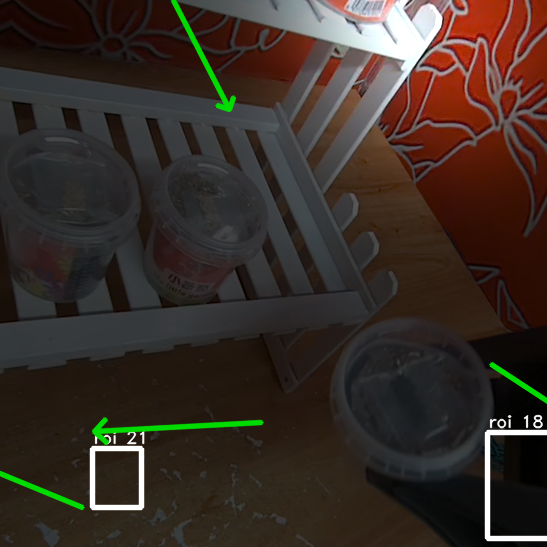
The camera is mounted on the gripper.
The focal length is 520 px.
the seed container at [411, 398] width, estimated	7.0 cm.
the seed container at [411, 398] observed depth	22.7 cm.
